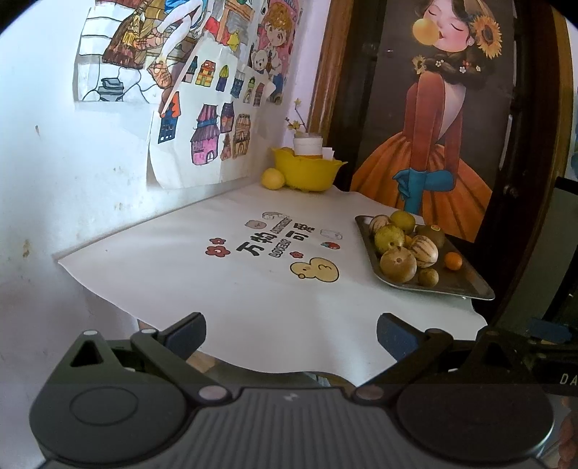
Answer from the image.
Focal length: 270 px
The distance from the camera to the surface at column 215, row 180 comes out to 0.50 m.
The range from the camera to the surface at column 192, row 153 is 0.42 m.
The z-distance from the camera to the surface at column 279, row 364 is 0.19 m.
